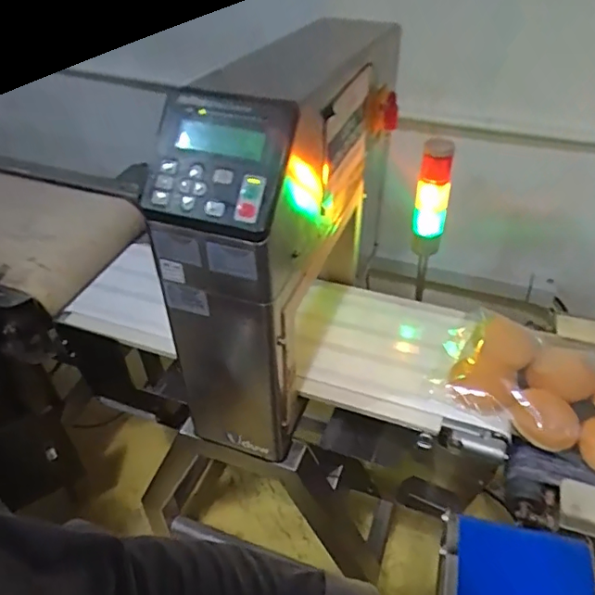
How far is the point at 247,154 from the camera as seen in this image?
22.41 inches

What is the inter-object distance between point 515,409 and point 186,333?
19.03 inches

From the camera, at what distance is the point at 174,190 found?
61.3cm

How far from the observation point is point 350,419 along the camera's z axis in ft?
3.859

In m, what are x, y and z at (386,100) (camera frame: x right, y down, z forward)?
(0.139, -0.308, 0.851)

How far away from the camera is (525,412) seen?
777 millimetres

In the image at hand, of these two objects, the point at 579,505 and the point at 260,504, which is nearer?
the point at 579,505

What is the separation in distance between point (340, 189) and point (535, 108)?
93.9cm

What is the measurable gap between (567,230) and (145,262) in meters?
1.264

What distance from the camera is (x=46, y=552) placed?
31.3 centimetres

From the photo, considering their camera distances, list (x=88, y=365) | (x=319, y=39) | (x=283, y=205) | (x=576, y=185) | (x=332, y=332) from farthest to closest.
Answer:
(x=576, y=185) → (x=88, y=365) → (x=332, y=332) → (x=319, y=39) → (x=283, y=205)

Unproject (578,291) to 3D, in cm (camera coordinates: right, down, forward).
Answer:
(88.1, -1.9, 170.3)

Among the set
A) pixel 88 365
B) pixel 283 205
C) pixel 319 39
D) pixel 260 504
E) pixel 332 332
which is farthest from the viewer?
pixel 260 504

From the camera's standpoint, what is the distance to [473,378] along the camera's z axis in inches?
32.54

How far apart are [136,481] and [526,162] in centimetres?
145.6

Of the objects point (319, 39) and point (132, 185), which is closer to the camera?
point (319, 39)

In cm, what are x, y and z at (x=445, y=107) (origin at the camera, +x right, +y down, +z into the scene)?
(36.4, -46.7, 134.0)

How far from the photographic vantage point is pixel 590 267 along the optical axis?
1.688 meters

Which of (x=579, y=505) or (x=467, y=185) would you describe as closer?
(x=579, y=505)

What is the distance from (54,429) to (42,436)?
42 millimetres

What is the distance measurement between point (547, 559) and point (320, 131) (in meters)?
0.545

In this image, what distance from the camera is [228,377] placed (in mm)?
781

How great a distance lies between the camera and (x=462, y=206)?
1.601m
